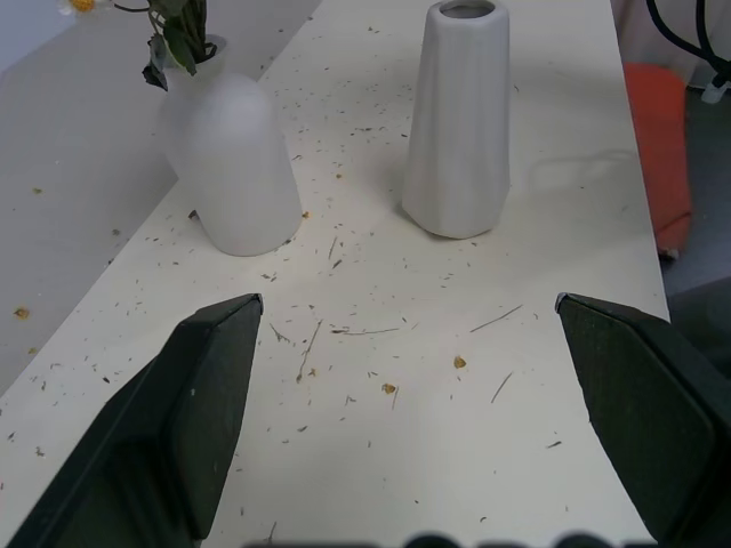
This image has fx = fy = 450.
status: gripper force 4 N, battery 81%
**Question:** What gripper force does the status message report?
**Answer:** 4 N

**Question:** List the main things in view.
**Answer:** Two white vases, green leaves, scattered dry plant debris, a white tabletop, two dark gripper fingers, a black cable and a reddish-orange object.

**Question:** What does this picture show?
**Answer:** Two dark gripper fingers reach over a white surface scattered with dried plant bits, where two white vases stand, one of them holding a plant.

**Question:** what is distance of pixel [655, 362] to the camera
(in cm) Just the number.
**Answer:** 7.1

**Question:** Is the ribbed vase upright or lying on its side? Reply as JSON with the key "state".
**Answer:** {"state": "upright"}

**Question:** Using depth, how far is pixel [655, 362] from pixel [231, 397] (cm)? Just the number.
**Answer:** 7.3

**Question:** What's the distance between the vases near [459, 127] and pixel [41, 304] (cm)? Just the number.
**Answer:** 30.8

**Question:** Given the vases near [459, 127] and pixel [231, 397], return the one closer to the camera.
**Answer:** pixel [231, 397]

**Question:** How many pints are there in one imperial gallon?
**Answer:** 8 pints

